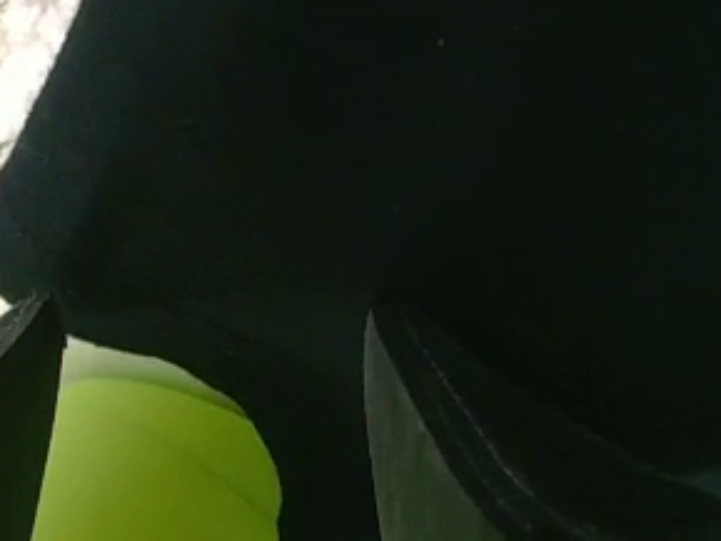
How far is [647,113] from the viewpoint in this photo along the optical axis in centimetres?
10.6

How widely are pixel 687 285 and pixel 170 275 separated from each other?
7.2 centimetres

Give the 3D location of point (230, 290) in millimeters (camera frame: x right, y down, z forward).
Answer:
(-20, 3, 146)

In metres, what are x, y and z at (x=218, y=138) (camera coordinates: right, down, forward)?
(-0.018, -0.017, 0.125)

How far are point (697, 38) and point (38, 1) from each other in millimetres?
86

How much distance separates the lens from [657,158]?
0.359 ft

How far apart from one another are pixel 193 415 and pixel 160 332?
0.029m

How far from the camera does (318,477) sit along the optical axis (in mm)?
173

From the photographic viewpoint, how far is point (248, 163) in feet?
0.415

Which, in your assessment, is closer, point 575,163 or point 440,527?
point 440,527

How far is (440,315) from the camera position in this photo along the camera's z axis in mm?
138

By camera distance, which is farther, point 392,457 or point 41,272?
point 41,272

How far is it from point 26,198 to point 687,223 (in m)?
0.094

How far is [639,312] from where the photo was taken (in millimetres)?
126

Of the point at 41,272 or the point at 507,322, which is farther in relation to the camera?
the point at 41,272

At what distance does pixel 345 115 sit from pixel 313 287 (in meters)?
0.032

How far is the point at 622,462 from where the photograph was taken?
8.9cm

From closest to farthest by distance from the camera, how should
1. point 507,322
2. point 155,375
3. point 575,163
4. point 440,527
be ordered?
point 440,527 → point 575,163 → point 507,322 → point 155,375

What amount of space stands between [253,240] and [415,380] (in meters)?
0.038

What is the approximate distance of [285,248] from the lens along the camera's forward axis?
5.38 inches

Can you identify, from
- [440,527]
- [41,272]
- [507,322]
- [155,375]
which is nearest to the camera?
[440,527]

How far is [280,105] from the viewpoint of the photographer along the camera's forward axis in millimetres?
119

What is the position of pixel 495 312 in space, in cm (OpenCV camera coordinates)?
(1.8, 0.5, 13.4)
